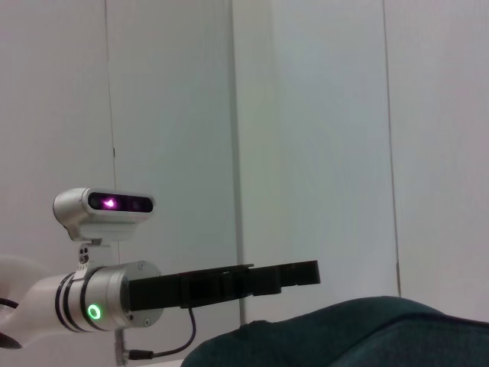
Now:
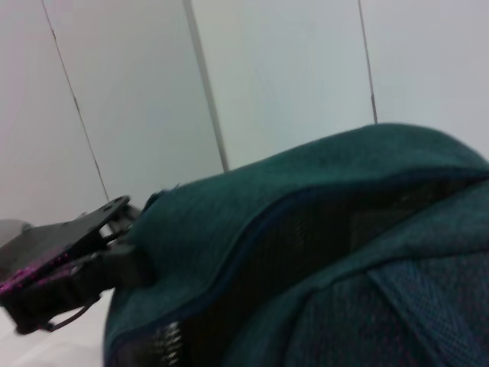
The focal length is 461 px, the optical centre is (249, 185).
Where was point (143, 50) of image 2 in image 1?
[189, 181]
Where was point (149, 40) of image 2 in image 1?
[197, 174]
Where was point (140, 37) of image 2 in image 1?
[190, 170]
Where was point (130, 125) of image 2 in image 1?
[162, 244]
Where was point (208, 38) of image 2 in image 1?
[250, 180]
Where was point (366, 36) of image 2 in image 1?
[396, 209]
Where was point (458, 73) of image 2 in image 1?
[476, 256]
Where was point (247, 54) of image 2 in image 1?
[285, 201]
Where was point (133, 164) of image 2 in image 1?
hidden
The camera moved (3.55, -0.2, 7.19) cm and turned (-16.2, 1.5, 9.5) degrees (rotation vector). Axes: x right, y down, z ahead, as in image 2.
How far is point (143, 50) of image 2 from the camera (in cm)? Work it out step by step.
In image 1: (189, 181)
Lens distortion: small
Corrected for the turn = (189, 181) rotated by (16.2, -1.5, -9.5) degrees = (163, 59)
Shift in x = 163 - 143 = 20 px
Pixels from centre = 163 - 249 = -86 px
Depth = (focal length × move right - pixels from centre × move ahead) / shift = (461 × 3.55 - (-86) × 7.19) / 20 = (1636.55 - (-618.34)) / 20 = 2254.89 / 20 = 112.7 cm
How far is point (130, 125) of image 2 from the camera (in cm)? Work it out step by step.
In image 1: (162, 244)
Lens distortion: small
Corrected for the turn = (162, 244) rotated by (16.2, -1.5, -9.5) degrees = (150, 128)
Shift in x = 150 - 130 = 20 px
Pixels from centre = 150 - 249 = -99 px
Depth = (focal length × move right - pixels from centre × move ahead) / shift = (461 × 3.55 - (-99) × 7.19) / 20 = (1636.55 - (-711.81)) / 20 = 2348.36 / 20 = 117.4 cm
